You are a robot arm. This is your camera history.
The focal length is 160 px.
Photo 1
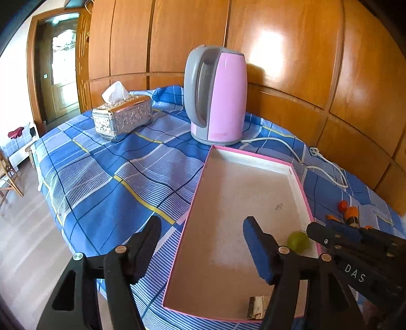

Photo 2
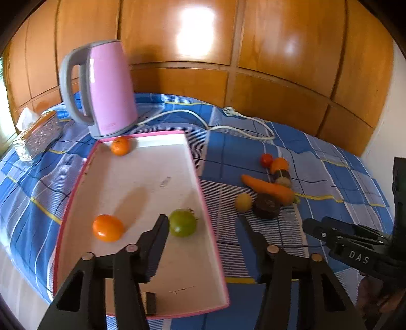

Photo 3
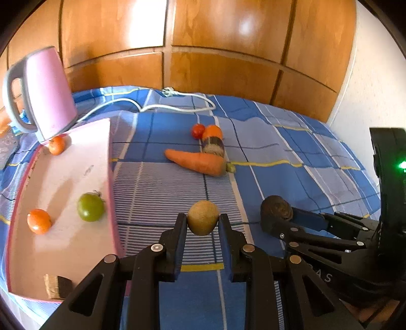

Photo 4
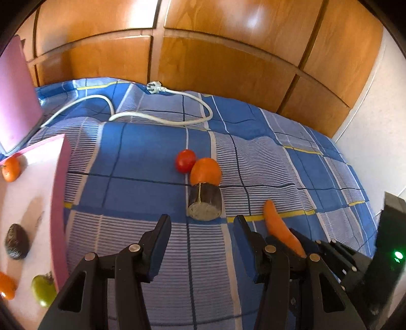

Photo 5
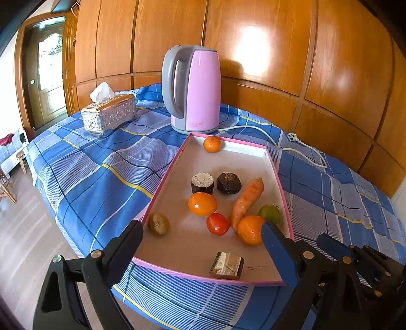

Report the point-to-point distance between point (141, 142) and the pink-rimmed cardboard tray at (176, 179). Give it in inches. 6.9
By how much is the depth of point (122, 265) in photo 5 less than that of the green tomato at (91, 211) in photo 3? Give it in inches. 2.3
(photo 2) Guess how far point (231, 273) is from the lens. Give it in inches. 5.9
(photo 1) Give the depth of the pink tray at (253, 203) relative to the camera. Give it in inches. 9.7
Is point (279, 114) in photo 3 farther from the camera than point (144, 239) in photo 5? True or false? True
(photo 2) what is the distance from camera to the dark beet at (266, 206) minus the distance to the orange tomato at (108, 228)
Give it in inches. 2.2
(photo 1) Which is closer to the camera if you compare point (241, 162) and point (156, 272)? point (156, 272)
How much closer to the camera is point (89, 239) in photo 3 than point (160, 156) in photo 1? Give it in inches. 7.9
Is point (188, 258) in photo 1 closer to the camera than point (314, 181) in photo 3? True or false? True
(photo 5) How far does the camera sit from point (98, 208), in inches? 7.8
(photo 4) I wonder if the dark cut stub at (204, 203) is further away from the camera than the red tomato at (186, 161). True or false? False
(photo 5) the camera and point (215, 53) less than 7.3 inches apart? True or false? False
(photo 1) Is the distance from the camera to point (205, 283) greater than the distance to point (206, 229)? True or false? False
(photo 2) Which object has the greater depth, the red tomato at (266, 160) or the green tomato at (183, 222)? red tomato
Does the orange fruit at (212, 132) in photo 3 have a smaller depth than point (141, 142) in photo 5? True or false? True
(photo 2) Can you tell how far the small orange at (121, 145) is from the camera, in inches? 10.0
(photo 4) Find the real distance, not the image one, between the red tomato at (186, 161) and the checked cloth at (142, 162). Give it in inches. 2.2
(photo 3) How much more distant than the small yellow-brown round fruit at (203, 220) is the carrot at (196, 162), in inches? 3.8
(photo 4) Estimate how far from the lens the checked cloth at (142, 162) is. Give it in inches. 7.4
